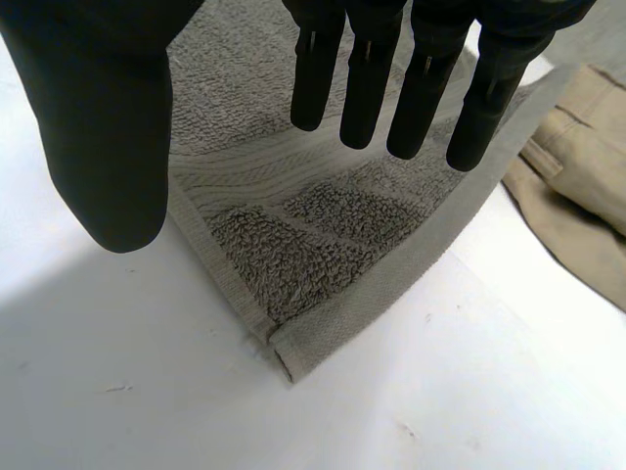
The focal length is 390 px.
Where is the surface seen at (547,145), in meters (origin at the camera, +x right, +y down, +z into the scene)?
(0.180, -0.065, 0.289)

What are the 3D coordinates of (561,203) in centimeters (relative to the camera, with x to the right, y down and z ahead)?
(19.2, -2.2, 29.0)

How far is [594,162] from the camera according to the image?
0.908 feet

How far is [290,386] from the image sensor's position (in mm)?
166

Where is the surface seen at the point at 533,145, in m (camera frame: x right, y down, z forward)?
(0.172, -0.066, 0.293)

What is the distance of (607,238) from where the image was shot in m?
0.280

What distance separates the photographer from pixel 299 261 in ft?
0.605

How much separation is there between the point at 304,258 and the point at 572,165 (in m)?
0.225

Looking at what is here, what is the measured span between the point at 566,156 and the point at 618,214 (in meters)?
0.054

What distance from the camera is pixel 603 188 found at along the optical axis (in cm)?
27.1

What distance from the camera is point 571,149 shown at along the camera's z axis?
282 mm

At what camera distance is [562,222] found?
0.281m

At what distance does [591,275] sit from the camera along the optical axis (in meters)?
0.271

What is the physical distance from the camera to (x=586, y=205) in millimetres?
282
